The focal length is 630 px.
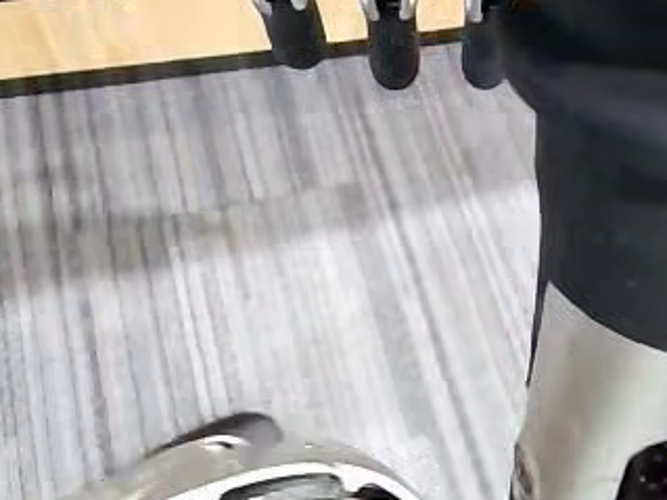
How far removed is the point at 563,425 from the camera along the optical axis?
0.067 m

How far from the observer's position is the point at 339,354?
573 mm

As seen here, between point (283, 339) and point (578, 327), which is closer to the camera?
point (578, 327)

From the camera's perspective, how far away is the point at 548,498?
7.3cm

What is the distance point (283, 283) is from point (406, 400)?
0.503 feet

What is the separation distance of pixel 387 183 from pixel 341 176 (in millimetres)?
46

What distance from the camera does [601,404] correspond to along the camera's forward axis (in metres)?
0.061

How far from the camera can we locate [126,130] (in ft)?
2.065

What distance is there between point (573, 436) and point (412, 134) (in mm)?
611

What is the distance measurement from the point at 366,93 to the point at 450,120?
0.093 m

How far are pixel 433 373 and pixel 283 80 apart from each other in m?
0.330

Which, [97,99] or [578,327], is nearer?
[578,327]

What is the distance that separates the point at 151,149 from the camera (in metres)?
0.627

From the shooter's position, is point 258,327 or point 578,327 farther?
point 258,327

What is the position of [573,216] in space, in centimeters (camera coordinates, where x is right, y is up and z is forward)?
(2.3, 0.3, 5.7)

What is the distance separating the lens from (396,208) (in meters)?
0.627

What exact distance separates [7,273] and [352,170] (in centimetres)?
30.2

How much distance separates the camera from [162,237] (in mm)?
602

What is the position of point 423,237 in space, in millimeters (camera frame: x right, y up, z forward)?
(89, 13, 618)

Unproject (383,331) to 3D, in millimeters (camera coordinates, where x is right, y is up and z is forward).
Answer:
(47, -74, 582)

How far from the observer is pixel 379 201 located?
62.8cm
